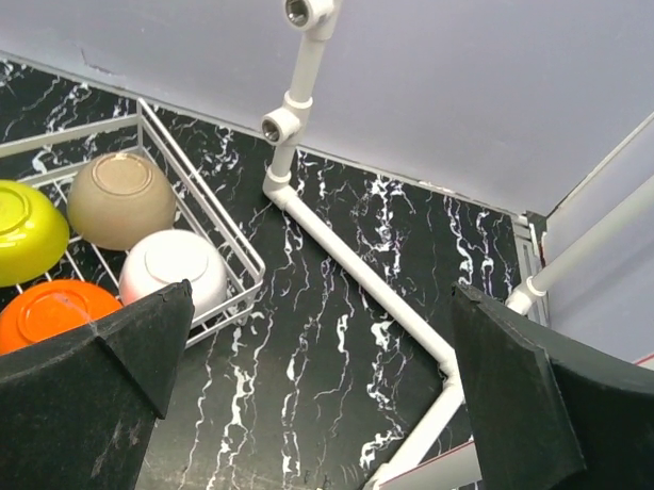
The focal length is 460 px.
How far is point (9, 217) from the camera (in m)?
0.43
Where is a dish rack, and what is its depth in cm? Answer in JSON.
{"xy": [87, 263], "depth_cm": 52.9}
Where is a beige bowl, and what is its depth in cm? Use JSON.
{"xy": [123, 199], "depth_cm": 47.5}
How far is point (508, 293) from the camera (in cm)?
71.7
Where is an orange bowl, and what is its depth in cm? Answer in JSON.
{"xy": [60, 304], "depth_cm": 39.7}
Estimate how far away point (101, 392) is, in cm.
9.3
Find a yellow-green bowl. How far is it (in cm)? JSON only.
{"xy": [0, 228], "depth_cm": 42.2}
